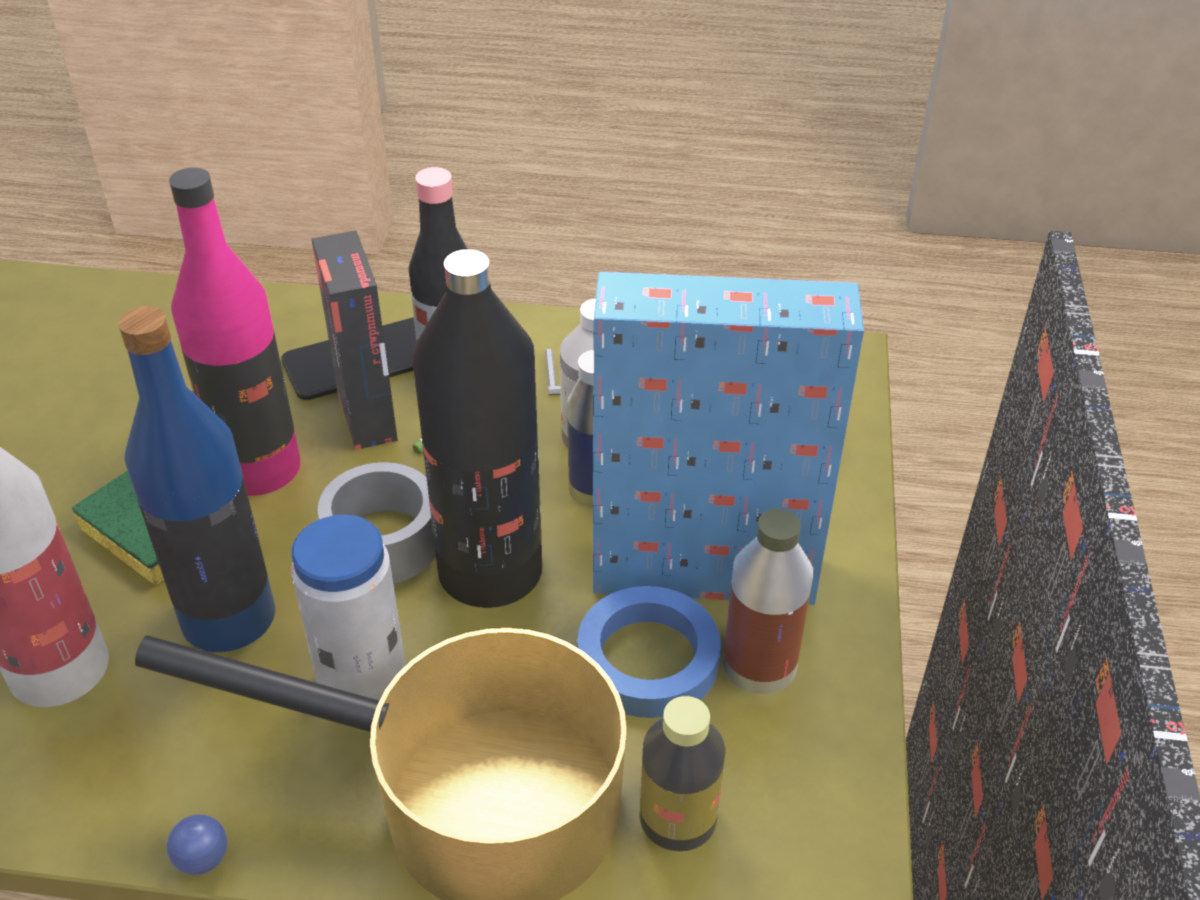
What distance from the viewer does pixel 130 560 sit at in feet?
3.61

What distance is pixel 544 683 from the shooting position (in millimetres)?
974

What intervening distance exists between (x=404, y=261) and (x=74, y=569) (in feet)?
6.18

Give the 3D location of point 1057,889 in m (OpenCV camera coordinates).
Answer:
(0.354, 0.341, 1.025)

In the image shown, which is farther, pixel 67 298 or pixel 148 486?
pixel 67 298

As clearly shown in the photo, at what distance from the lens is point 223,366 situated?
3.515 ft

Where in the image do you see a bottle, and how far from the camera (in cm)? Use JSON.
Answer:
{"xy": [193, 497], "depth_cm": 93.2}

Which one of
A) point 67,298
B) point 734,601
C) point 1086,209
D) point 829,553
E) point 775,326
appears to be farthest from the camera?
point 1086,209

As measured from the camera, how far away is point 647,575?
3.520 feet

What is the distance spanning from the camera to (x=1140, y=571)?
0.94m

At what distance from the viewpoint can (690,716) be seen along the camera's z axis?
85.8cm

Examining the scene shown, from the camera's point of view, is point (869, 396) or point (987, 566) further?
point (987, 566)

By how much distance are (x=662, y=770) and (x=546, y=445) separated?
1.395 ft

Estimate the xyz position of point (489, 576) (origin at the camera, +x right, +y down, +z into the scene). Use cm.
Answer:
(-8.8, 10.1, 105.5)

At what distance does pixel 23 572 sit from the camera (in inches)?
36.02

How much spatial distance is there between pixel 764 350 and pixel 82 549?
2.015 ft

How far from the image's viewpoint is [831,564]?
1118 mm

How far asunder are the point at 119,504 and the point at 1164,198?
2.33 metres

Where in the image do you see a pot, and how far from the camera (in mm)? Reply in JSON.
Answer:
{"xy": [470, 755], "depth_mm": 973}
